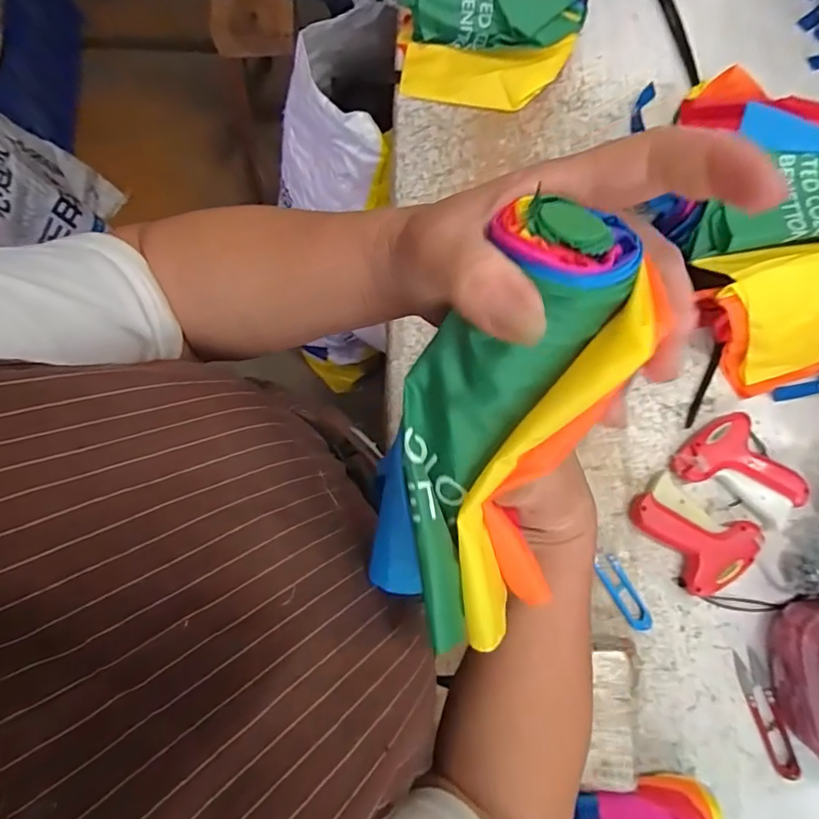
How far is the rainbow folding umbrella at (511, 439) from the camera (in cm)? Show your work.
Opposite edges: (631, 228), (433, 649)
Physical size ~ 17.7 cm
Size in pixels = sqrt((631 - 433)**2 + (649 - 228)**2) = 465 px
Focal length ~ 500 px
Distance from the camera = focal length * physical size / size in pixels = 500 * 17.7 / 465 = 19.0 cm
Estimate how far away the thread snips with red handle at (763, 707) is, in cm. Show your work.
Opposite edges: (735, 651), (787, 780)
Physical size ~ 13.8 cm
Size in pixels = sqrt((787 - 735)**2 + (780 - 651)**2) = 139 px
Distance from the camera = focal length * physical size / size in pixels = 500 * 13.8 / 139 = 49.6 cm
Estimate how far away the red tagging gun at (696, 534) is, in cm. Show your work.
Opposite edges: (647, 484), (742, 575)
Physical size ~ 13.7 cm
Size in pixels = sqrt((742 - 647)**2 + (575 - 484)**2) = 132 px
Distance from the camera = focal length * physical size / size in pixels = 500 * 13.7 / 132 = 51.9 cm
